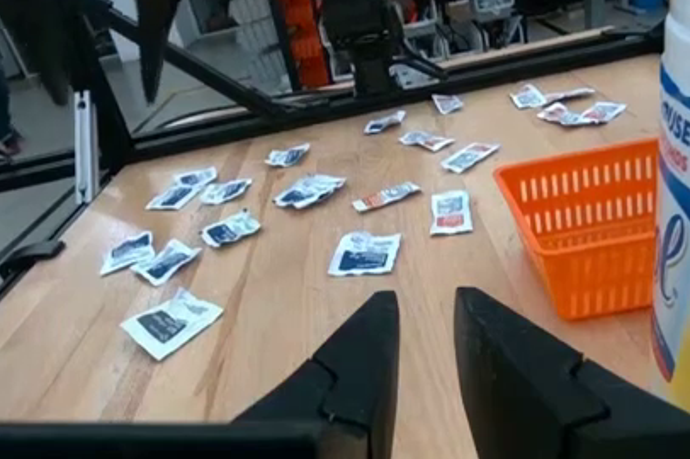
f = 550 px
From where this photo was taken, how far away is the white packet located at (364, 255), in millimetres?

415 millimeters

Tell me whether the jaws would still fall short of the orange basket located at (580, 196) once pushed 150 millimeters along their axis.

yes

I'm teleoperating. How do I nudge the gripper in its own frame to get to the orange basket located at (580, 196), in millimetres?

right by 134 millimeters, then down by 63 millimeters, then forward by 258 millimeters

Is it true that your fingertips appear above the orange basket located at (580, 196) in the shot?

no

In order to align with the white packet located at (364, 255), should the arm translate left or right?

left

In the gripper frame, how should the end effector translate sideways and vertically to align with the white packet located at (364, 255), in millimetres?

left by 12 millimeters, then down by 118 millimeters

